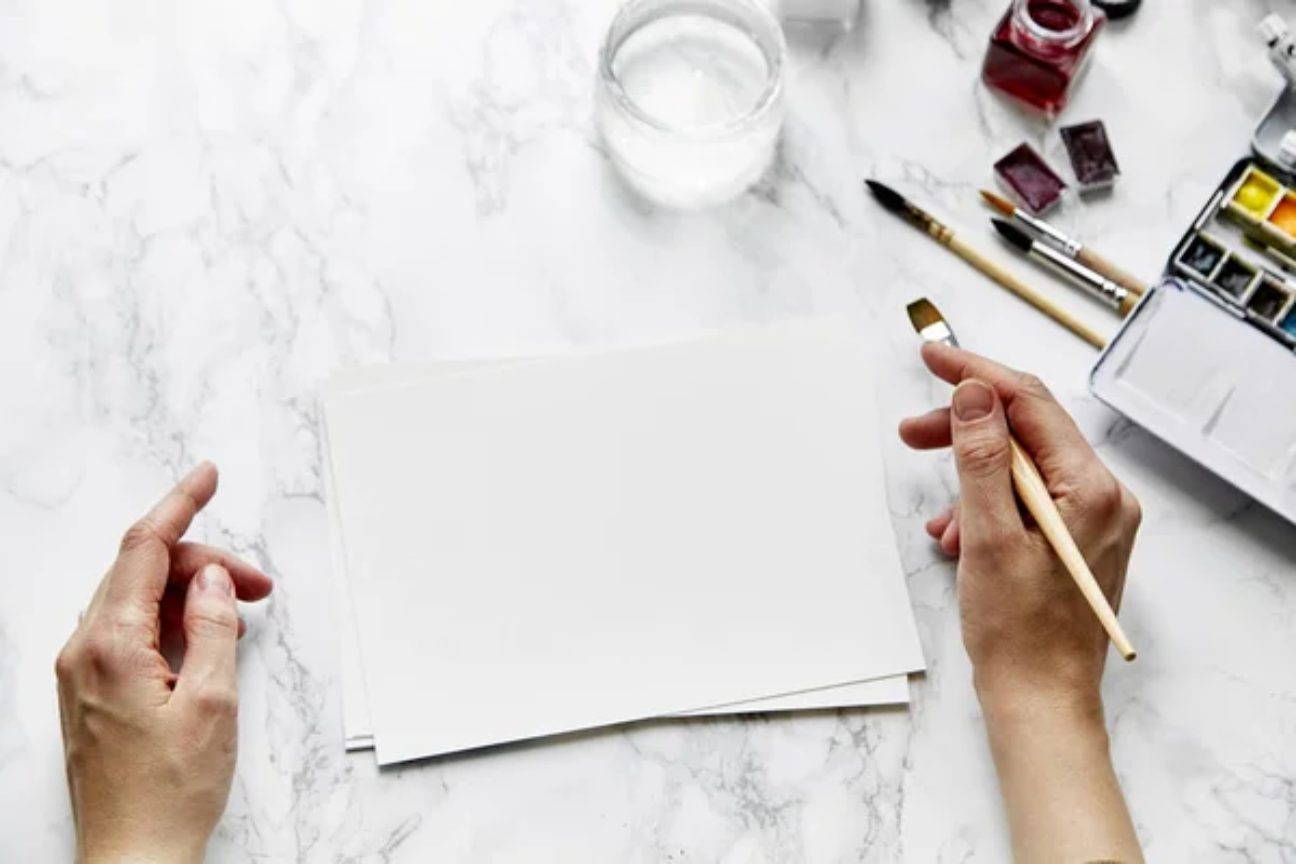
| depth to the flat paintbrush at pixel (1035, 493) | 1.097 m |
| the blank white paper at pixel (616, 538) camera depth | 1.165 m |
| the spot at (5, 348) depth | 1.204 m |
